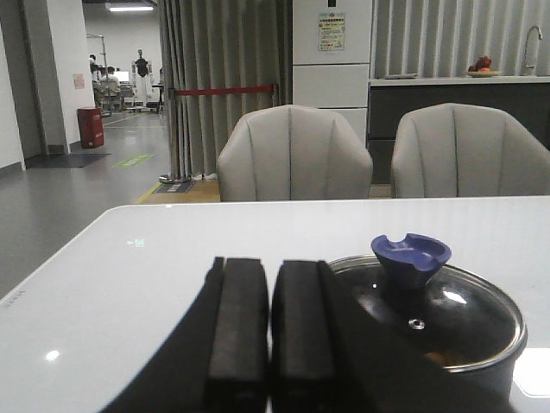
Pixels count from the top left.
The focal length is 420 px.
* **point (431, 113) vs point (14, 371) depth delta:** 917 millimeters
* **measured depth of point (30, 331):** 481 millimeters
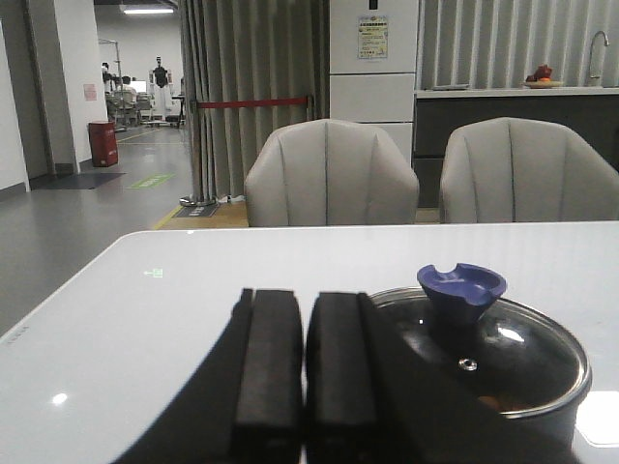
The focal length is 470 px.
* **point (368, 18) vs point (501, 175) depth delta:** 1573 millimeters
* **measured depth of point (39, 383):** 455 millimeters
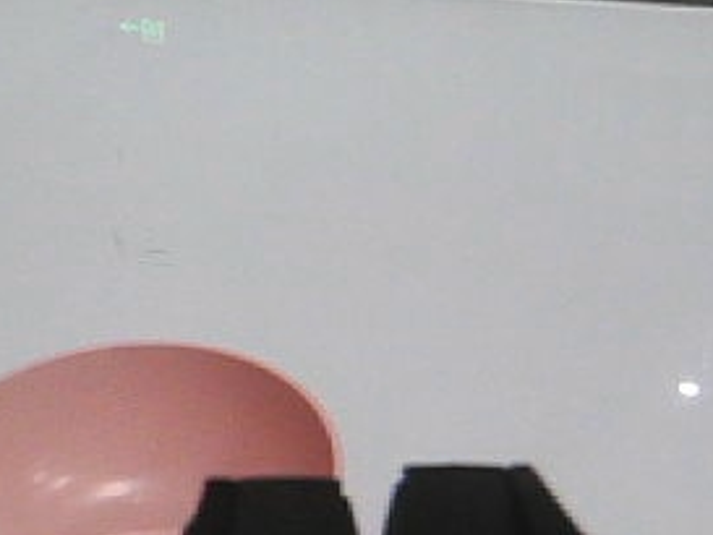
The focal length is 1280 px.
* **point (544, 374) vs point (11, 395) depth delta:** 97 millimeters
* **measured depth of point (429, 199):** 646 millimeters
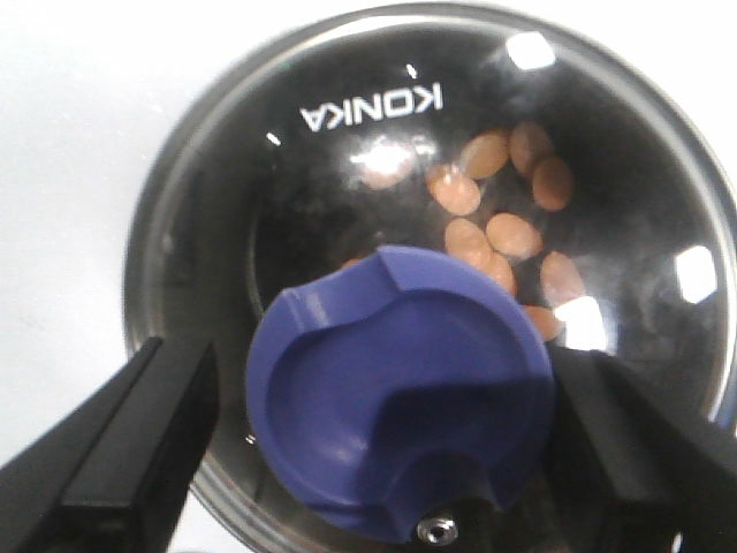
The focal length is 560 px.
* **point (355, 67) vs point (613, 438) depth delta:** 84 millimeters
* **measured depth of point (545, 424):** 93 millimeters
